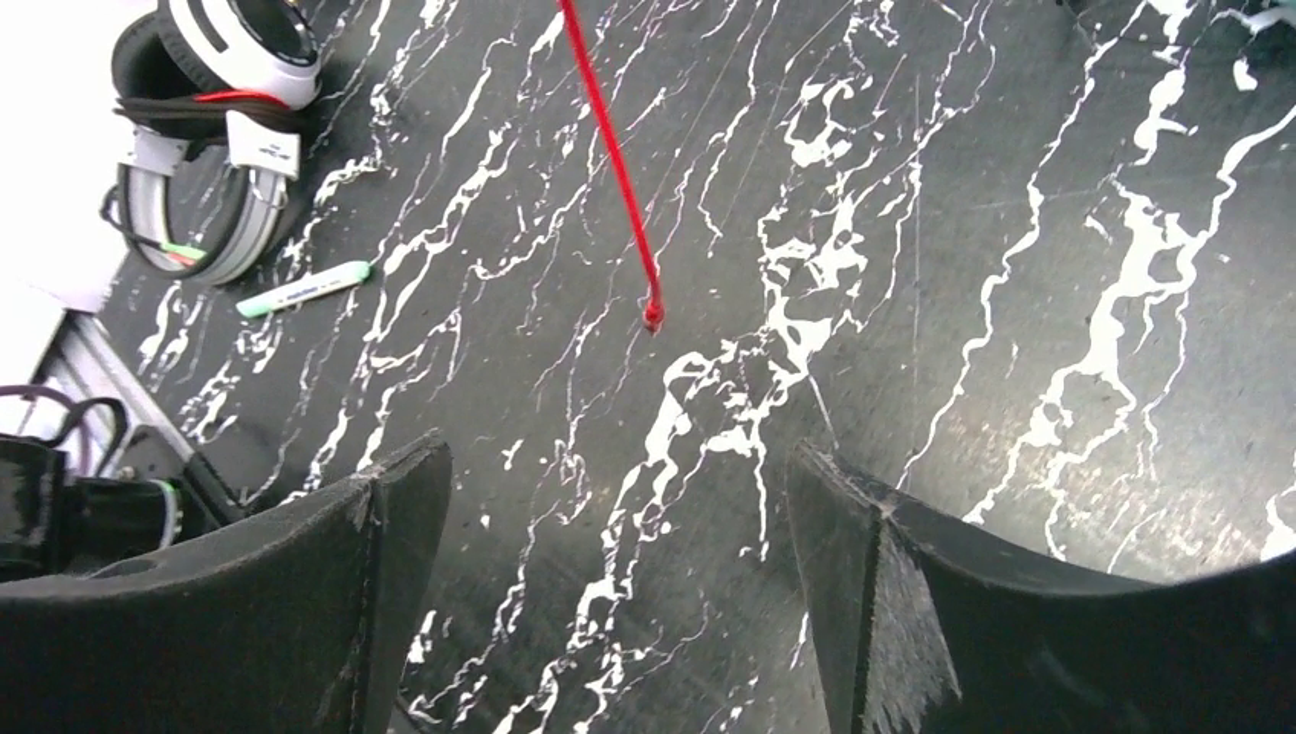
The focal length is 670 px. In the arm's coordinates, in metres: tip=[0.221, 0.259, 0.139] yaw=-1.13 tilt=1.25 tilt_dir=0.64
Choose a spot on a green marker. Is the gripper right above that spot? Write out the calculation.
Green marker: at (344, 276)
Where the gripper would land: (791, 507)
Gap right in the image ≈ -0.269 m
Gap up in the image ≈ 0.158 m
Image right, in the arm's axes = (cos(yaw), sin(yaw)) = (cos(-1.13), sin(-1.13)) = (0.427, -0.904)
Image up, in the arm's axes = (-sin(yaw), cos(yaw)) = (0.904, 0.427)
Move = gap right × image right + gap up × image up = -0.269 × (0.427, -0.904) + 0.158 × (0.904, 0.427) = (0.028, 0.311) m
New position = tip + move = (0.221, 0.259) + (0.028, 0.311) = (0.249, 0.570) m
Distance to move = √(0.028² + 0.311²) = 0.312 m
Lined up (within 0.02 m)? 0.312 ≥ 0.02, so no
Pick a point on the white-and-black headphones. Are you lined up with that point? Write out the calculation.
White-and-black headphones: at (213, 54)
Where the gripper would land: (791, 507)
Gap right in the image ≈ -0.326 m
Gap up in the image ≈ 0.296 m
Image right, in the arm's axes = (cos(yaw), sin(yaw)) = (cos(-1.13), sin(-1.13)) = (0.427, -0.904)
Image up, in the arm's axes = (-sin(yaw), cos(yaw)) = (0.904, 0.427)
Move = gap right × image right + gap up × image up = -0.326 × (0.427, -0.904) + 0.296 × (0.904, 0.427) = (0.128, 0.421) m
New position = tip + move = (0.221, 0.259) + (0.128, 0.421) = (0.349, 0.680) m
Distance to move = √(0.128² + 0.421²) = 0.440 m
Lined up (within 0.02 m)? 0.440 ≥ 0.02, so no
